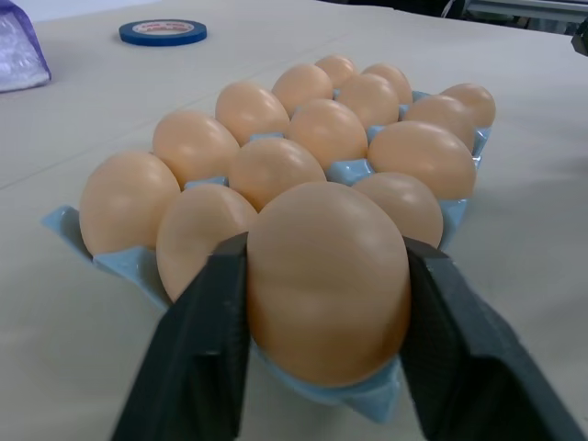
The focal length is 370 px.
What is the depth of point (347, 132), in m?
0.171
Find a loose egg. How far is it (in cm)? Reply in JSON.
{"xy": [326, 276], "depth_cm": 7.4}
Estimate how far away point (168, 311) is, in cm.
6.8
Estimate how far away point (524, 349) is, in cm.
6.5
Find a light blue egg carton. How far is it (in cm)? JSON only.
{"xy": [118, 263], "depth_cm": 12.2}
